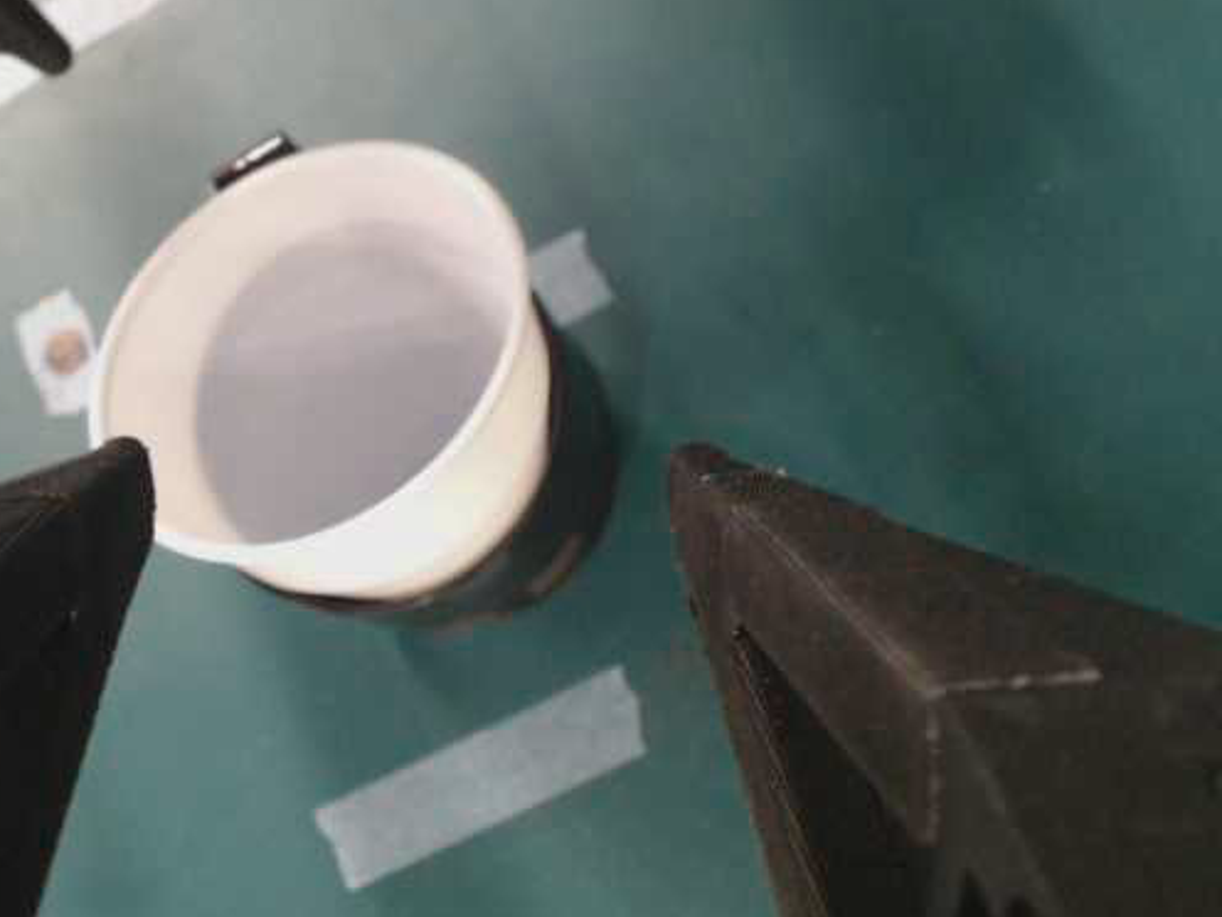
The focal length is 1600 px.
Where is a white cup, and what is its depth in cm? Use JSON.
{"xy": [326, 351], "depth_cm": 28.3}
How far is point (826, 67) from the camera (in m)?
0.341
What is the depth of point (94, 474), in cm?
13.8
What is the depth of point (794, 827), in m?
0.121
